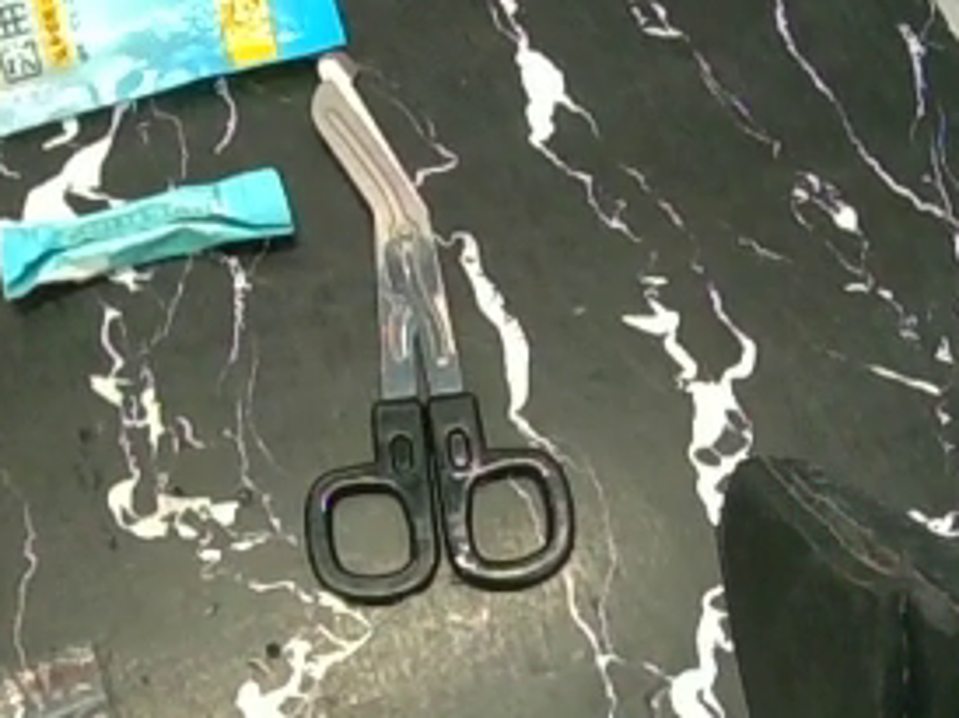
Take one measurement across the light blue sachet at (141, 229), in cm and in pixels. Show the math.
Physical span: about 7.3 cm
Endpoints: (1, 262), (284, 196)
Span in the image = sqrt((284 - 1)^2 + (262 - 196)^2) = 291 px
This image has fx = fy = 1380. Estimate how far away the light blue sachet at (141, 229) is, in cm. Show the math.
Depth = focal length * physical span / span in the image = 1380 * 7.3 / 291 = 34.6 cm
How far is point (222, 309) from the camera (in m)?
0.35
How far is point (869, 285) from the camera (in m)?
0.35
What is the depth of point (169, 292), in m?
0.35
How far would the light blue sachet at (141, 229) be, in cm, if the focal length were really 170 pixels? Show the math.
Depth = focal length * physical span / span in the image = 170 * 7.3 / 291 = 4.3 cm
